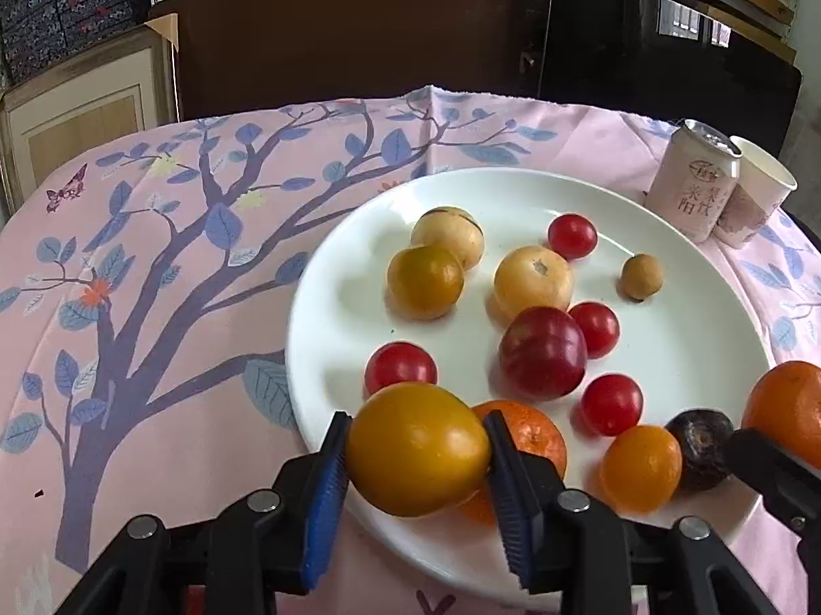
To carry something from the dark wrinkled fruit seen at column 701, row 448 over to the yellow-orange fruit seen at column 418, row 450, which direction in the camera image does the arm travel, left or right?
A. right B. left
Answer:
B
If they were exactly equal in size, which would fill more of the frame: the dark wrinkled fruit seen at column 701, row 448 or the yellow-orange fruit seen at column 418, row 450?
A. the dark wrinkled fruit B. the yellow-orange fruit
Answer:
B
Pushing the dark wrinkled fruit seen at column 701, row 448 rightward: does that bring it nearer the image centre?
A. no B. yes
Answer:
A
